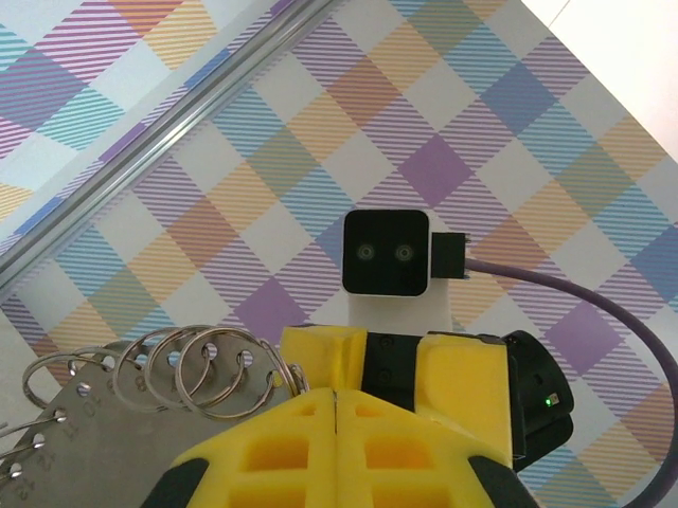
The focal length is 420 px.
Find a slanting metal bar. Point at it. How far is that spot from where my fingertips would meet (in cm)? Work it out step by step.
Where the fingertips would meet: pixel (336, 412), depth: about 9.3 cm
Slanting metal bar: pixel (304, 15), depth: about 66.4 cm
Forward = object depth - fingertip depth = 66.4 - 9.3 = 57.1 cm
Right of the fingertips: about -4.6 cm
Down from the fingertips: about -42.1 cm
Total distance = sqrt(forward^2 + right^2 + down^2) = sqrt(57.1^2 + (-4.6)^2 + (-42.1)^2) = 71.1 cm
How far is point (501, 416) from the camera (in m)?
0.106
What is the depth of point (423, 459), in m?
0.069
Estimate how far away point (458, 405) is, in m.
0.102
